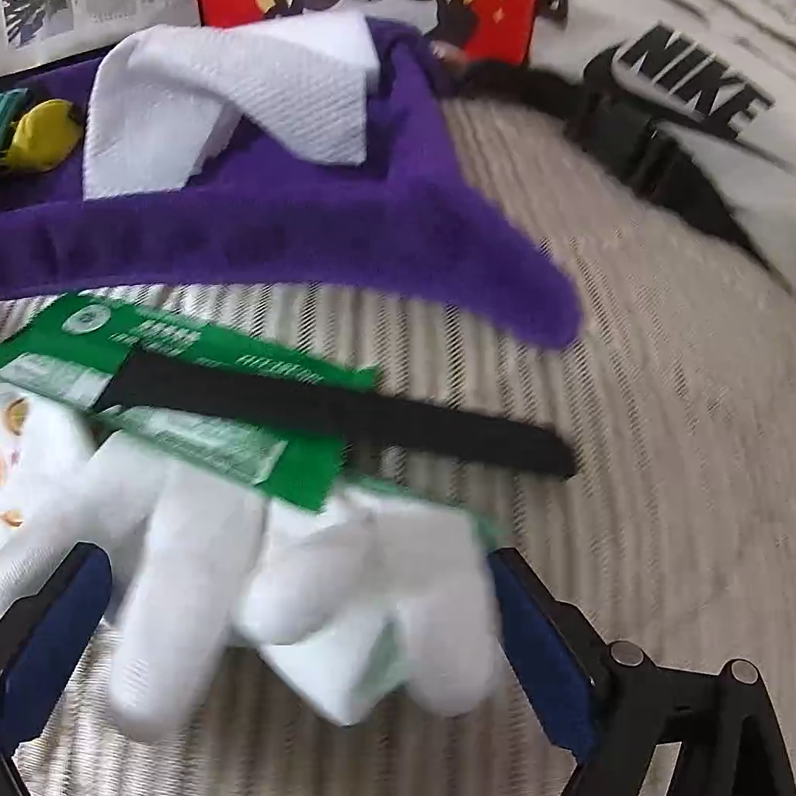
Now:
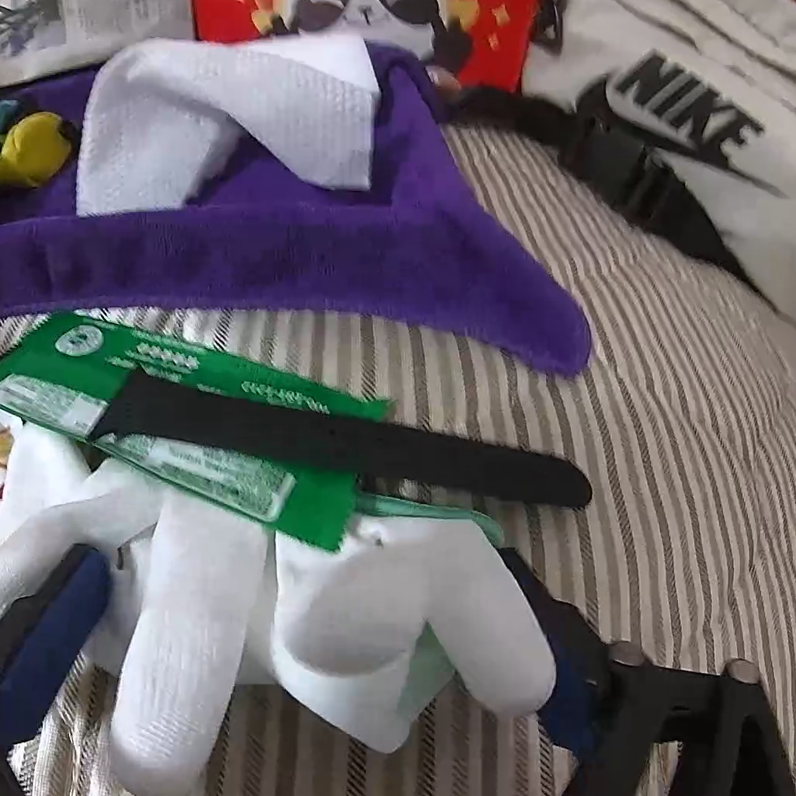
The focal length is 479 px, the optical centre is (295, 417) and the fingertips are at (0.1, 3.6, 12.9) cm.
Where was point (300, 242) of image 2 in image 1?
[296, 220]
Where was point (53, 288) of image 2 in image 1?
[60, 270]
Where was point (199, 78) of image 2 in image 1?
[198, 64]
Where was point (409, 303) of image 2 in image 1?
[400, 277]
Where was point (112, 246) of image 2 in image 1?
[116, 228]
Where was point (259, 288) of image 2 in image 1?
[256, 265]
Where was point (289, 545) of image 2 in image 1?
[277, 507]
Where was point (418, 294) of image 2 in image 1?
[408, 268]
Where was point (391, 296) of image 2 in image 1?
[382, 270]
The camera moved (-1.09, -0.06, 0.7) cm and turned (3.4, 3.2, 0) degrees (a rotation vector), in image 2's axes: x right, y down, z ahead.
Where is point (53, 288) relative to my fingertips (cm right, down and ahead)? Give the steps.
Match in image 1: (60, 270)
Lens distortion: significant, but it mostly cancels in the depth
With the camera's turn undone = (60, 270) rotated by (-3.4, -3.2, 0) degrees = (30, 297)
Parallax in x = 30 − 53 = -23 px
Pixels from centre = 30 − 295 = -265 px
Depth = (focal length × move right − pixels from centre × move ahead) / parallax = (479 × (-1.09) − (-265) × 0.7) / (-23) = (-522.11 − (-185.5)) / (-23) = -336.61 / (-23) = 14.6 cm
Right of the camera ≈ -8.4 cm
Down from the camera ≈ -4.5 cm
From the fingertips = (right, down, depth) − fingertips = (-8.4, -4.5, 14.6) − (0.1, 3.6, 12.9) = (-8.5, -8.1, 1.7) cm
Would closing now pinch that exact spot? no
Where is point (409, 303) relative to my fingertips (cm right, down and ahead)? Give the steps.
Match in image 1: (400, 277)
Lens distortion: small
With the camera's turn undone = (400, 277) rotated by (-3.4, -3.2, 0) degrees = (371, 309)
Parallax in x = 371 − 409 = -38 px
Pixels from centre = 371 − 295 = 76 px
Depth = (focal length × move right − pixels from centre × move ahead) / parallax = (479 × (-1.09) − 76 × 0.7) / (-38) = (-522.11 − 53.2) / (-38) = -575.31 / (-38) = 15.1 cm
Right of the camera ≈ 3.7 cm
Down from the camera ≈ -3.8 cm
From the fingertips = (right, down, depth) − fingertips = (3.7, -3.8, 15.1) − (0.1, 3.6, 12.9) = (3.6, -7.4, 2.2) cm
Would closing now pinch that exact spot? no
